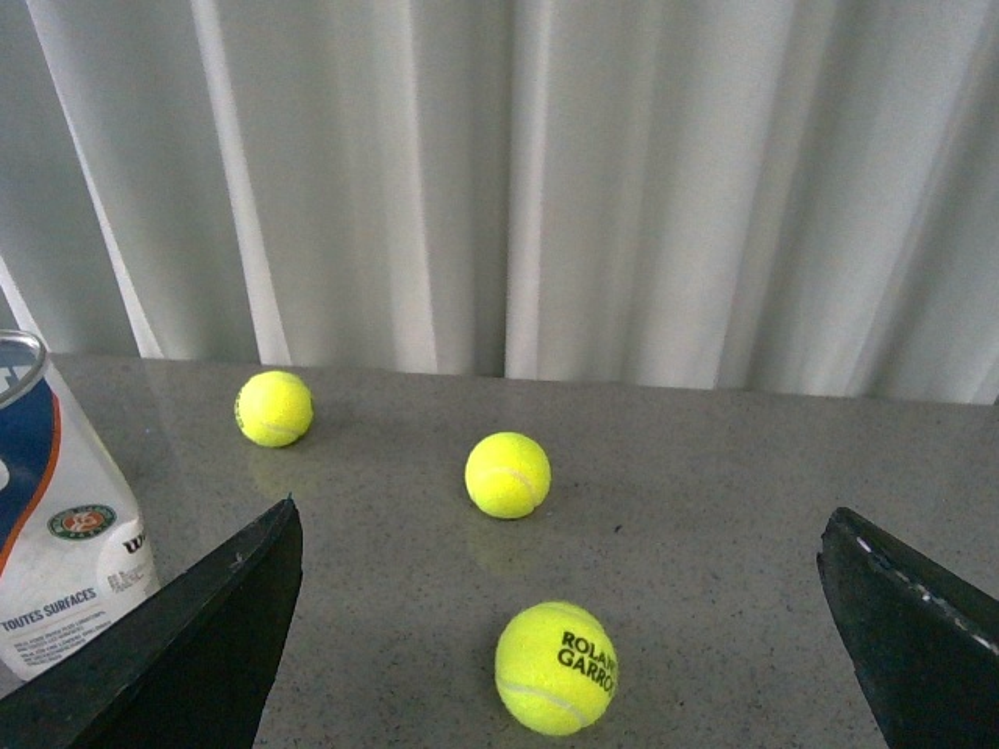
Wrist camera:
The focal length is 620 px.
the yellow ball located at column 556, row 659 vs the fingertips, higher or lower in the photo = lower
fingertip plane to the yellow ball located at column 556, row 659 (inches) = 5.2
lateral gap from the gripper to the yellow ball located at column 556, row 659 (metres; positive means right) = +0.021
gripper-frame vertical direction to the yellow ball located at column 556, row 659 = down
